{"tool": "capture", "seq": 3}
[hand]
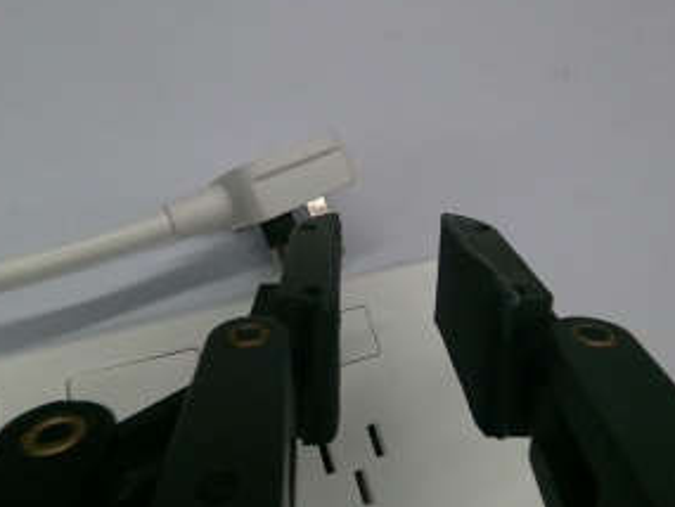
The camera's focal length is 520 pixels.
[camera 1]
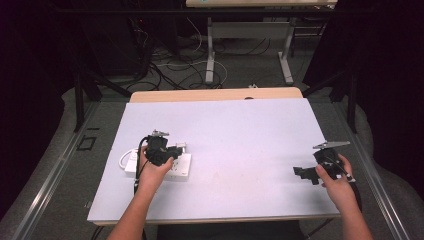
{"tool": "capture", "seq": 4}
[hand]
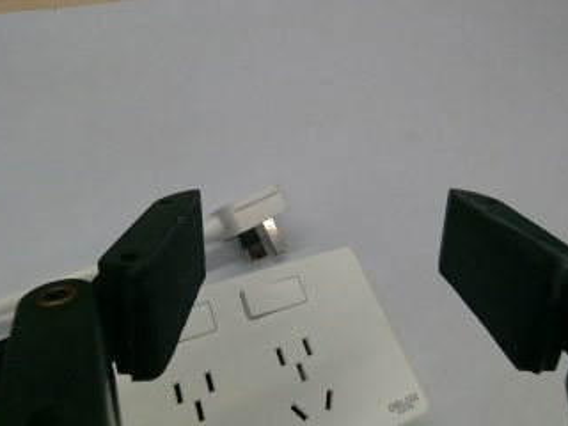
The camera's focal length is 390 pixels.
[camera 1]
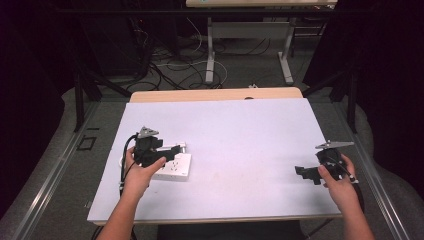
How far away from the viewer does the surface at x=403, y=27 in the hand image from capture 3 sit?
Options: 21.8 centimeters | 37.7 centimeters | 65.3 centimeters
21.8 centimeters
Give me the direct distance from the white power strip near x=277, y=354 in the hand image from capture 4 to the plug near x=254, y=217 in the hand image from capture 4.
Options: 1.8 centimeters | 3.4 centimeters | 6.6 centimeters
6.6 centimeters
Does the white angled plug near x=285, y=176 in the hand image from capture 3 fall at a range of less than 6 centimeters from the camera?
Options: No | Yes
No
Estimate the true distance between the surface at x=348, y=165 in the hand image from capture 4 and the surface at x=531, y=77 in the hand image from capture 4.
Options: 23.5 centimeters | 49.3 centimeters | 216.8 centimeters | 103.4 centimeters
23.5 centimeters
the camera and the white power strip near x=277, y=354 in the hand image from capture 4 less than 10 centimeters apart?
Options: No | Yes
No
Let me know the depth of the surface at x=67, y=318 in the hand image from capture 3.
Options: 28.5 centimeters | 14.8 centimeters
14.8 centimeters
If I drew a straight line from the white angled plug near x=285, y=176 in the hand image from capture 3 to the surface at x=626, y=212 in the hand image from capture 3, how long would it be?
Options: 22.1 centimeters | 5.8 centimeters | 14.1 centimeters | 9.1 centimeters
14.1 centimeters
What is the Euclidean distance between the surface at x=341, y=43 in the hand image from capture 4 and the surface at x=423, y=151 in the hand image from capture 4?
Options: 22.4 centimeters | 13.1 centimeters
13.1 centimeters
